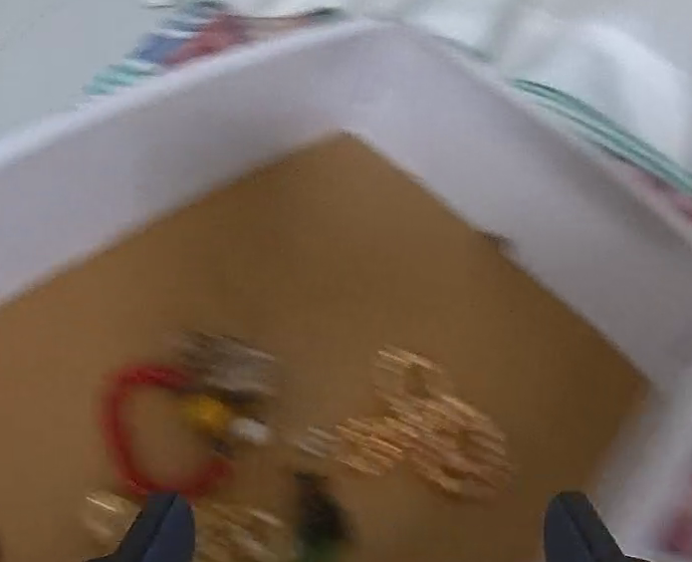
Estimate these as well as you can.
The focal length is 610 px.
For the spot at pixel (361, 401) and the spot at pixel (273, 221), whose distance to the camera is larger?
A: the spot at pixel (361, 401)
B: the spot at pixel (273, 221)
B
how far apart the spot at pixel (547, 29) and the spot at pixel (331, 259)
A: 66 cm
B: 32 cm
B
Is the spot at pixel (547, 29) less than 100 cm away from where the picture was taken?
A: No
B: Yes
B
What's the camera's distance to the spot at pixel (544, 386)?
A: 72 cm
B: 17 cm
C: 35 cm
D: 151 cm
C
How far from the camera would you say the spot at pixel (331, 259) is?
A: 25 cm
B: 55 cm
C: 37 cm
C
